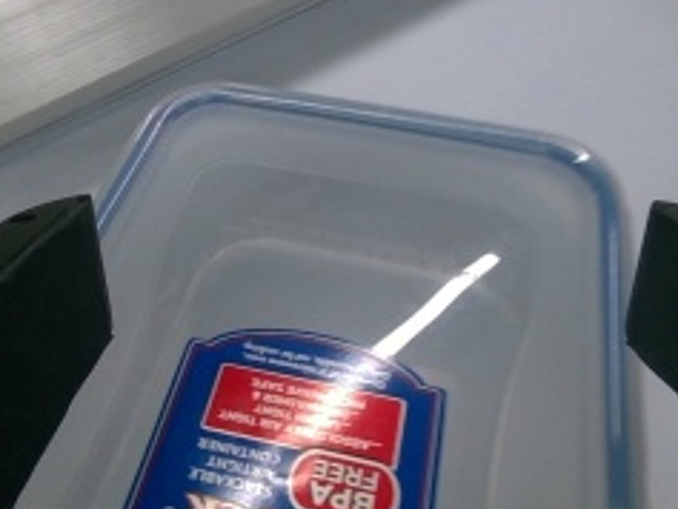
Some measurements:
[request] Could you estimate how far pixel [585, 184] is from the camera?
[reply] ~24.0 centimeters
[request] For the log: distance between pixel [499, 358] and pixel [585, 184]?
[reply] ~8.5 centimeters
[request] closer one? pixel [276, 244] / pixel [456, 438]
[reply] pixel [456, 438]
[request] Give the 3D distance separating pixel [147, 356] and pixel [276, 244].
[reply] ~5.9 centimeters
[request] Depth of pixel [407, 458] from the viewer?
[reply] ~10.9 centimeters
